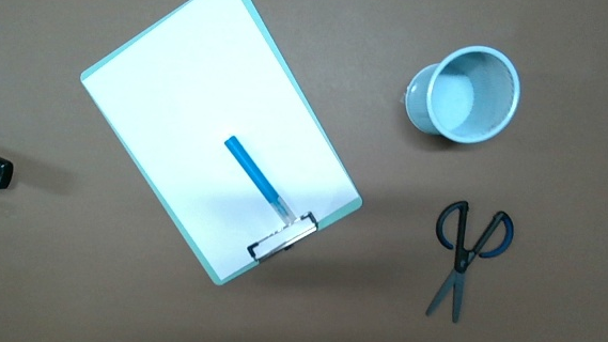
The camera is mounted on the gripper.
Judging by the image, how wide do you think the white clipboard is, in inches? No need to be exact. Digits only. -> 9
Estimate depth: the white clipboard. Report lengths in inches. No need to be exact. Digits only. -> 20
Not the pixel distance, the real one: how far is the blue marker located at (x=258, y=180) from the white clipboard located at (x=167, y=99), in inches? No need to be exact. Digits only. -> 6
